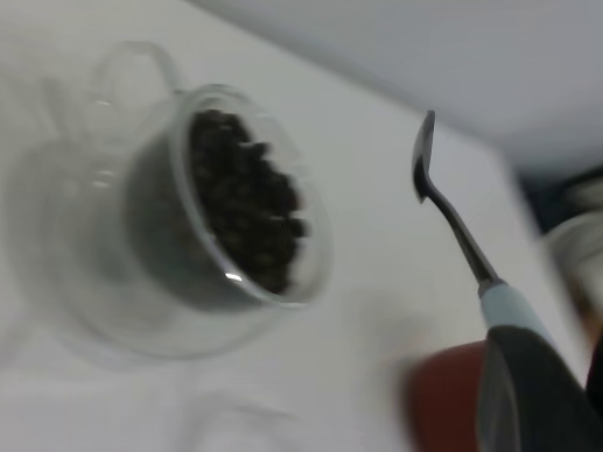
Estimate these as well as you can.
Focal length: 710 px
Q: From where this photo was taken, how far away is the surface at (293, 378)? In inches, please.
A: 14.6 in
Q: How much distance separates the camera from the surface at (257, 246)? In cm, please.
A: 25.9 cm
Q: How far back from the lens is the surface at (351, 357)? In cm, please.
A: 43.0 cm
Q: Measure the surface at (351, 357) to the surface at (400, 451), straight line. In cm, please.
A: 6.4 cm
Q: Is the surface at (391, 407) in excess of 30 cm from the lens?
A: yes
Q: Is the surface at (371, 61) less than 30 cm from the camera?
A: no
